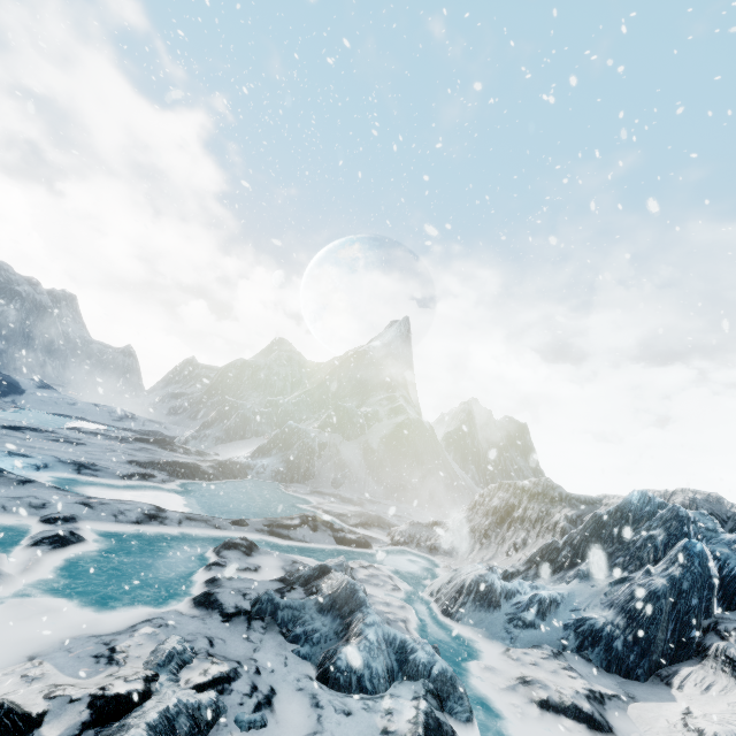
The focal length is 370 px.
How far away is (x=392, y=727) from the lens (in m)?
5.52

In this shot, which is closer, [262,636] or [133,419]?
[262,636]

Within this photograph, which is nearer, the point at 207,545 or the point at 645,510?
the point at 207,545

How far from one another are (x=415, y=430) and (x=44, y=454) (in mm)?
36112

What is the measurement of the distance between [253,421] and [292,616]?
45202mm

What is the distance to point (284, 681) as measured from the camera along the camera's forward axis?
627 centimetres

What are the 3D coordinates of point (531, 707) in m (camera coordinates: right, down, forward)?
(3.27, 6.78, 7.34)

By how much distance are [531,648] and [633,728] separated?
2.57 m

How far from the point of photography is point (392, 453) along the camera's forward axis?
4378 centimetres

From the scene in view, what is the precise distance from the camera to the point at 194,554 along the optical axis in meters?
12.0

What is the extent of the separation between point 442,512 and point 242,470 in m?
21.3

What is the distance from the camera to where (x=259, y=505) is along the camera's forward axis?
2292 centimetres

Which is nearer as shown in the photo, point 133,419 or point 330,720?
point 330,720

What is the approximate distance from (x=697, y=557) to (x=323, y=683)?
12153mm

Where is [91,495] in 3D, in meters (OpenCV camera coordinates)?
(-12.00, 5.51, 15.96)

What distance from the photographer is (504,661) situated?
358 inches

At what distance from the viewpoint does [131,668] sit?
5.39 metres

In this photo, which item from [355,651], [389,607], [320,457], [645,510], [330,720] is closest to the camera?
[330,720]

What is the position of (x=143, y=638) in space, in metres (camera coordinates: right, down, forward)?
(-3.86, 4.65, 6.32)

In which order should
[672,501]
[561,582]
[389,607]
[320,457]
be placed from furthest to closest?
[320,457] → [672,501] → [561,582] → [389,607]

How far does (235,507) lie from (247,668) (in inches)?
623

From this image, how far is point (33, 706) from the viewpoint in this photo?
4262 millimetres

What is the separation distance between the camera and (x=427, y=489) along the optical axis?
41438 mm
